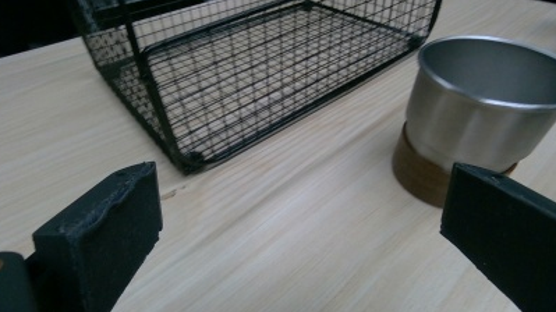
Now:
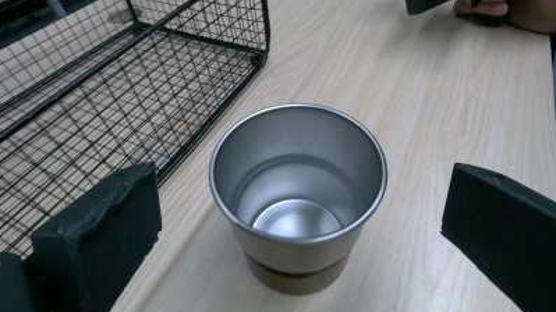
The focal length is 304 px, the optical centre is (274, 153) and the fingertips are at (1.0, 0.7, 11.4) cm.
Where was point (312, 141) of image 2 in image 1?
[488, 80]
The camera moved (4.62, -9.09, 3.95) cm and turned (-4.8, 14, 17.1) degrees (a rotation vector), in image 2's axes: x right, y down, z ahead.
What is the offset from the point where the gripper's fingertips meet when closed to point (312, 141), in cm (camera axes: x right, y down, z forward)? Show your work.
Same point in image 1: (488, 80)
Lens distortion: small
Without the rotation = (488, 80) rotated by (4.8, -14, -17.1) degrees = (367, 18)
Parallax in y = 18 - 141 = -123 px
Pixels from centre = 18 - 153 = -135 px
Depth = (focal length × move down - pixels from centre × move ahead) / parallax = (304 × (-9.09) - (-135) × 3.95) / (-123) = (-2763.36 - (-533.25)) / (-123) = -2230.11 / (-123) = 18.1 cm
Right of the camera = (x - centre x) × depth / focal length = (312 - 274) × 18.1 / 304 = 2.3 cm
Down from the camera = (y - centre y) × depth / focal length = (141 - 153) × 18.1 / 304 = -0.7 cm
From the fingertips = (right, down, depth) - fingertips = (2.3, -0.7, 18.1) - (1.0, 0.7, 11.4) = (1.3, -1.4, 6.7) cm
Between the fingers? no
